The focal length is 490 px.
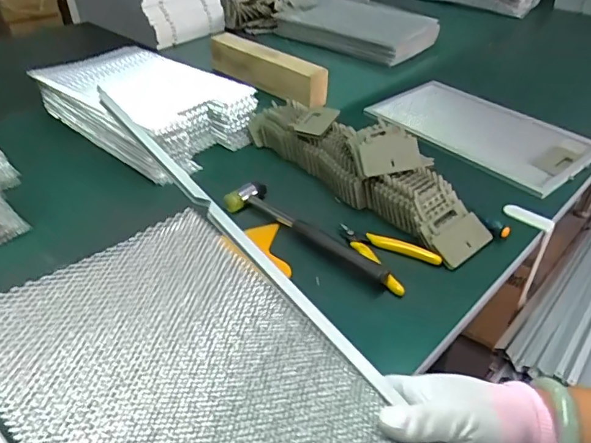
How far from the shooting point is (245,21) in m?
1.189

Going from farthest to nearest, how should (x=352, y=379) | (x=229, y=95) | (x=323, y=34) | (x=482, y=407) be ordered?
(x=323, y=34)
(x=229, y=95)
(x=352, y=379)
(x=482, y=407)

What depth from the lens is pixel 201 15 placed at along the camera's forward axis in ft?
3.674

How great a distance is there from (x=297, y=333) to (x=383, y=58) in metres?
0.817

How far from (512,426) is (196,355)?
227 mm

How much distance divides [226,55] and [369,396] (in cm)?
77.4

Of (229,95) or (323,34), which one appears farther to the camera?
(323,34)

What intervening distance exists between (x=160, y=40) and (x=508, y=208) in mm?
821

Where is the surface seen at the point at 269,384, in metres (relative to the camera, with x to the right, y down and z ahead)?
(-0.020, 0.122, 0.365)

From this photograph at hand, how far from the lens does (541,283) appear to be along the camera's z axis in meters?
0.724

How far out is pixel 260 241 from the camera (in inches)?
23.01

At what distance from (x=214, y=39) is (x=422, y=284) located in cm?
68.6

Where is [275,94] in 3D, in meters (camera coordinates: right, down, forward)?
(-0.037, -0.240, 0.917)

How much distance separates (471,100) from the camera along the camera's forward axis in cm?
90.7

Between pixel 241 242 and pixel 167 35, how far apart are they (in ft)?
2.676

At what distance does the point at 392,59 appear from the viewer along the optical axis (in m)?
1.024

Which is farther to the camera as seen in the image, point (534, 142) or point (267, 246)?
point (534, 142)

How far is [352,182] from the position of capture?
62.4cm

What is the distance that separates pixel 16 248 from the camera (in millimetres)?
579

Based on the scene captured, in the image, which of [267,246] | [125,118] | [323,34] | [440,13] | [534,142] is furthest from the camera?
[440,13]

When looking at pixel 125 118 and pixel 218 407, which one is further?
pixel 125 118

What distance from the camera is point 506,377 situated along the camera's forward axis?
631 mm

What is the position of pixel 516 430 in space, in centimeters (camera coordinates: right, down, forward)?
(14.7, 13.9, 32.4)
